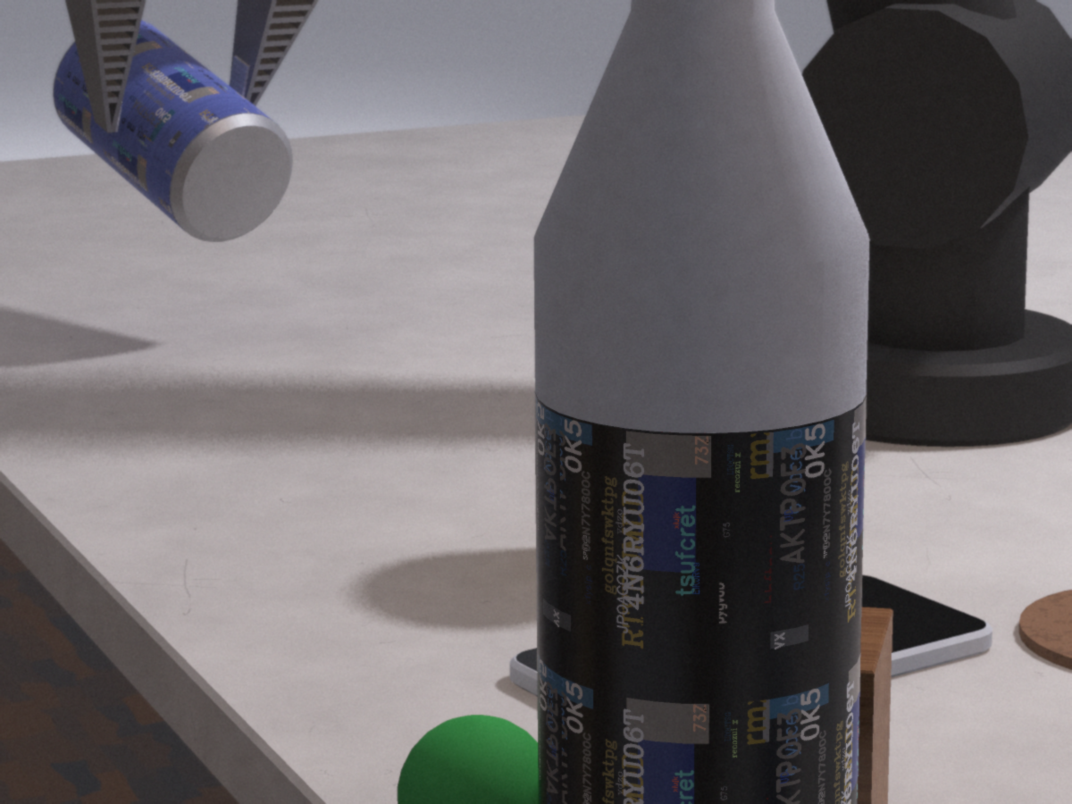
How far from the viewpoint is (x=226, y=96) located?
4.199 feet

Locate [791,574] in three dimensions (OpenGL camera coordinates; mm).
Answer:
(57, -38, -610)

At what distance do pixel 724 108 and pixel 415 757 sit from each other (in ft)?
0.709

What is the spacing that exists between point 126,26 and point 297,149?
0.619 m

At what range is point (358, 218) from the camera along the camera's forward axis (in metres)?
1.633

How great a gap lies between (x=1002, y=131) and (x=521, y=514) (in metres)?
0.249

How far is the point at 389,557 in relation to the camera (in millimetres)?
1000

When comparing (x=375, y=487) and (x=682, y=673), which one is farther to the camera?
(x=375, y=487)

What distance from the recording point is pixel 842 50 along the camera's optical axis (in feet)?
3.671

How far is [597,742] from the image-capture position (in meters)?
0.625

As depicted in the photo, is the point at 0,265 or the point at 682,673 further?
the point at 0,265

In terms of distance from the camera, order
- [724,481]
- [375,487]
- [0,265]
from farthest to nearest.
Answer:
[0,265] → [375,487] → [724,481]

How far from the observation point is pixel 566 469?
61.6 cm

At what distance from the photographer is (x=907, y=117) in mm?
1115

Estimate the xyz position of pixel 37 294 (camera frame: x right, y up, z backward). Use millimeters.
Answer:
(-261, 56, -1437)

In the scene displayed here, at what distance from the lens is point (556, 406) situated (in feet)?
2.021

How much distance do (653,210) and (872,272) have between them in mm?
579

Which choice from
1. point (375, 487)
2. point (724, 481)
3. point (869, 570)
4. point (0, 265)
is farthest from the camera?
point (0, 265)

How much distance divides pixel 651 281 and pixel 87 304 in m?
0.862

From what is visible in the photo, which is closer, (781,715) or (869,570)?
(781,715)

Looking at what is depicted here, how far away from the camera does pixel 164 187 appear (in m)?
1.265

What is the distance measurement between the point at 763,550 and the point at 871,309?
1.869 ft

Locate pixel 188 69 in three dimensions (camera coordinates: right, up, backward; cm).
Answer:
(-16.4, 15.7, -129.8)
